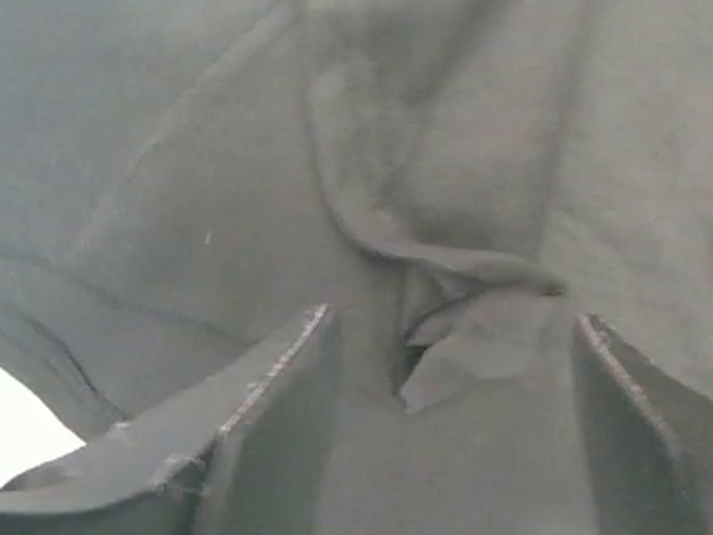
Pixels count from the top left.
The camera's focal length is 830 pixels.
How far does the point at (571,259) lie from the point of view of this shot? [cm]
21.9

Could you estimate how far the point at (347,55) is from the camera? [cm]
20.6

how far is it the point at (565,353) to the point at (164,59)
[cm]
13.1

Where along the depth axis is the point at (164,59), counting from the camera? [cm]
20.8

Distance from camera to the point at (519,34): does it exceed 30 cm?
nope

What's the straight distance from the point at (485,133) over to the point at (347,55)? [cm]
4.0

